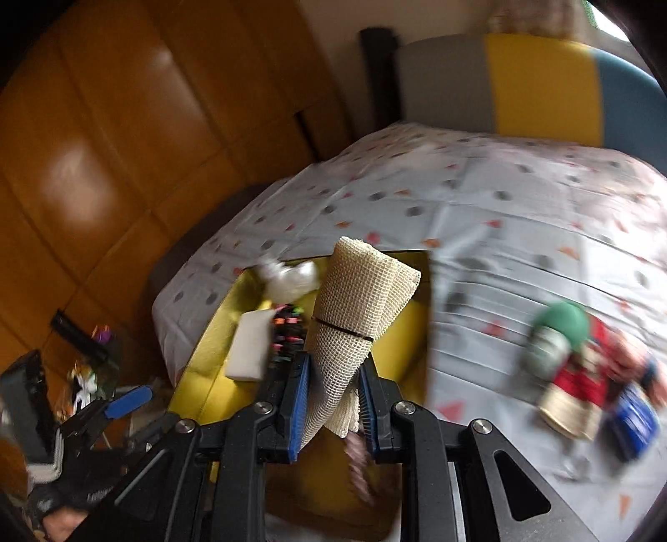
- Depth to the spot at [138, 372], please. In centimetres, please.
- The camera depth at the spot at [138, 372] is 77.2cm.
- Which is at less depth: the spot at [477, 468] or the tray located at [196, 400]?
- Of the two, the spot at [477, 468] and the tray located at [196, 400], the one nearest the camera is the spot at [477, 468].
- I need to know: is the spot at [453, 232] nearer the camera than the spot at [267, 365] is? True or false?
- False
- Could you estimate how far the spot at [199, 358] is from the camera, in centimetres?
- From the viewpoint of this photo, the spot at [199, 358] is 29.2cm away.
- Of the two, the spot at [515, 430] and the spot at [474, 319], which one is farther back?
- Depth comparison of the spot at [515, 430] and the spot at [474, 319]: the farther is the spot at [474, 319].
